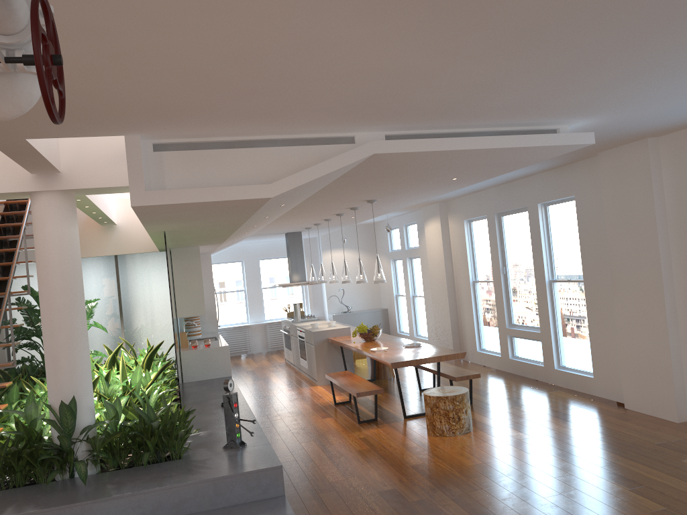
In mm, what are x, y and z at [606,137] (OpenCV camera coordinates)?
(2376, -1090, 5383)

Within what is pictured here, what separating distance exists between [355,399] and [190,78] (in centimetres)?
468

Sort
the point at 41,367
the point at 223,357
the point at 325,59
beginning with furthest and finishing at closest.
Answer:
1. the point at 223,357
2. the point at 41,367
3. the point at 325,59

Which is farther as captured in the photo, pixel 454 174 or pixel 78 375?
pixel 454 174

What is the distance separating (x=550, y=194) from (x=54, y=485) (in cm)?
608

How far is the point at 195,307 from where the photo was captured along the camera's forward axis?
8.43m

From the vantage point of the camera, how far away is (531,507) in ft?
13.4

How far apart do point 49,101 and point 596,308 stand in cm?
660

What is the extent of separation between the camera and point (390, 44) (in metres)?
2.58

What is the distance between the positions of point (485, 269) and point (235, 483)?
6066 millimetres

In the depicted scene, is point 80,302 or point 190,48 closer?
point 190,48

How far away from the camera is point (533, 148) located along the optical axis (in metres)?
4.53

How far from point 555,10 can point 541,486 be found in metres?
3.43

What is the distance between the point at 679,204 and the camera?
216 inches

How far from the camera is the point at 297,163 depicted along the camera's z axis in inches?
161

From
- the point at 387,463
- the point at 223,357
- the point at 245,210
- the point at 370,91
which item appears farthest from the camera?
the point at 223,357

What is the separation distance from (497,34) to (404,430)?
4581 mm

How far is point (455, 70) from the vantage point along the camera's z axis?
3.03 m

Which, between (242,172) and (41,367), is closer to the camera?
(242,172)

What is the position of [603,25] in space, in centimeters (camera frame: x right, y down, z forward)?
(114, -101, 260)

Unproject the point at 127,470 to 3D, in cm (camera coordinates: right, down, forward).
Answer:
(-167, 164, 458)

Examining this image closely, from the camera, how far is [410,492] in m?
4.55

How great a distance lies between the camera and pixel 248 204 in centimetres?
417
